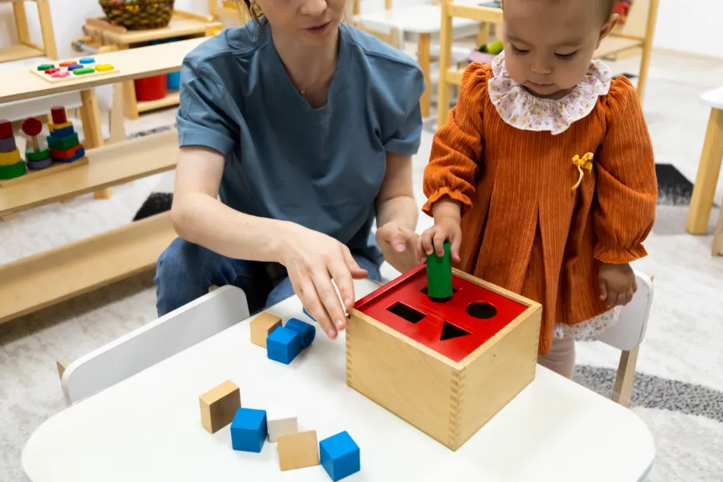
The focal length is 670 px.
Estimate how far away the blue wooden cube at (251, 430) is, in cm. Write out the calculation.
Edge pixels: (248, 407), (248, 451)
Real size: about 4.5 cm
Apparent size = 451 - 407 = 44 px
Distance = focal length * real size / apparent size = 670 * 4.5 / 44 = 68.5 cm
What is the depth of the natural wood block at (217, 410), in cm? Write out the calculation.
Edge pixels: (219, 383), (219, 429)
Real size: about 5.0 cm
Apparent size = 429 - 383 = 46 px
Distance = focal length * real size / apparent size = 670 * 5.0 / 46 = 72.8 cm
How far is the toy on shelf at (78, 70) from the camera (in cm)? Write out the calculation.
Edge pixels: (37, 74), (109, 63)
Real size: about 20.1 cm
Apparent size = sqrt((109 - 37)^2 + (74 - 63)^2) = 73 px
Distance = focal length * real size / apparent size = 670 * 20.1 / 73 = 184.5 cm
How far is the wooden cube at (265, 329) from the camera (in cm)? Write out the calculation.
Edge pixels: (273, 314), (251, 342)
Real size: about 4.6 cm
Apparent size = sqrt((273 - 251)^2 + (342 - 314)^2) = 36 px
Distance = focal length * real size / apparent size = 670 * 4.6 / 36 = 85.6 cm
